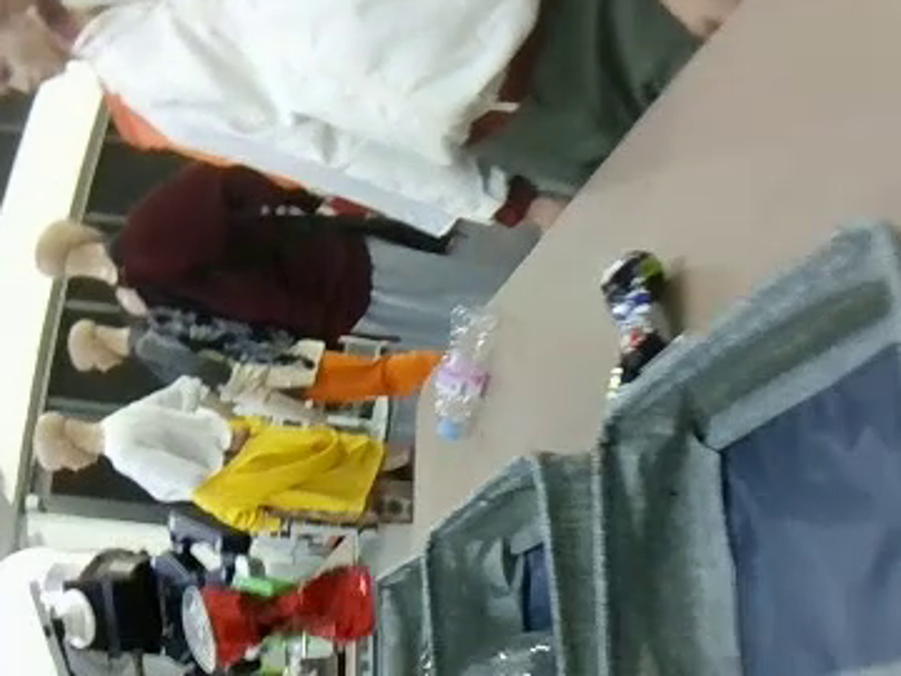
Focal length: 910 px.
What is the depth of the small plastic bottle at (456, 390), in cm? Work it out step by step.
Physical size ≈ 17.0 cm
Opposite edges: (443, 437), (481, 310)
Size in the image = √((481 - 443)² + (437 - 310)²) = 133 px
Depth = focal length × physical size / size in the image = 910 × 17.0 / 133 = 116.3 cm
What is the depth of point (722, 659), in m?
0.56
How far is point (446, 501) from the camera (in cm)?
123.1
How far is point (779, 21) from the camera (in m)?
0.57
